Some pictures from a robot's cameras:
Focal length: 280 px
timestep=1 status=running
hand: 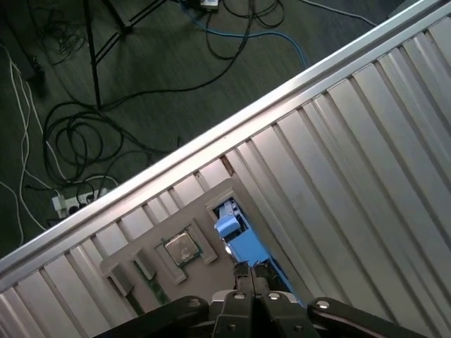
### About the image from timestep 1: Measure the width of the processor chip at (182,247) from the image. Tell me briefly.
0.035 m

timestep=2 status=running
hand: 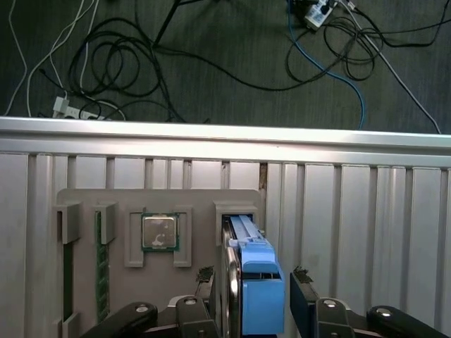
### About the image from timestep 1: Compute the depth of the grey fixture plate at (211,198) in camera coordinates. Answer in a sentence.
Its depth is about 0.357 m.

